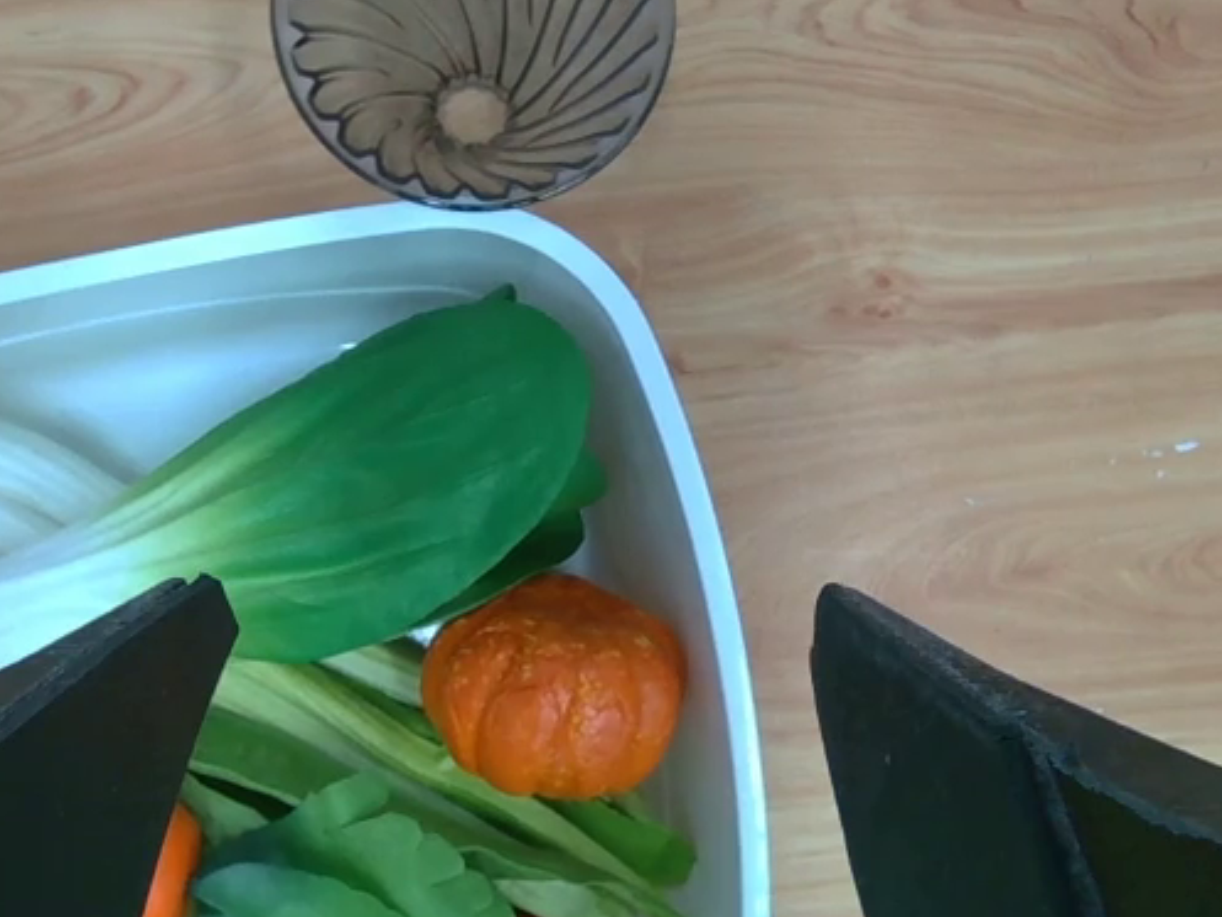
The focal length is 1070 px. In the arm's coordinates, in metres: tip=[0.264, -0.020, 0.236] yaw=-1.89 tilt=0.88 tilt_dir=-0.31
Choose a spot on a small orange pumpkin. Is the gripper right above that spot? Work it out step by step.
Small orange pumpkin: at (559, 662)
Where the gripper would land: (511, 534)
Offset right in the image ≈ 0.014 m
Offset up in the image ≈ -0.038 m
Image right, in the arm's axes = (cos(yaw), sin(yaw)) = (cos(-1.89), sin(-1.89)) = (-0.314, -0.949)
Image up, in the arm's axes = (-sin(yaw), cos(yaw)) = (0.949, -0.314)
Move = offset right × image right + offset up × image up = 0.014 × (-0.314, -0.949) + (-0.038) × (0.949, -0.314) = (-0.040, -0.001) m
Target = tip + move = (0.264, -0.020) + (-0.040, -0.001) = (0.224, -0.021) m
Length of the move = √((-0.040)² + (-0.001)²) = 0.040 m
Lined up (within 0.02 m)? 0.040 ≥ 0.02, so no
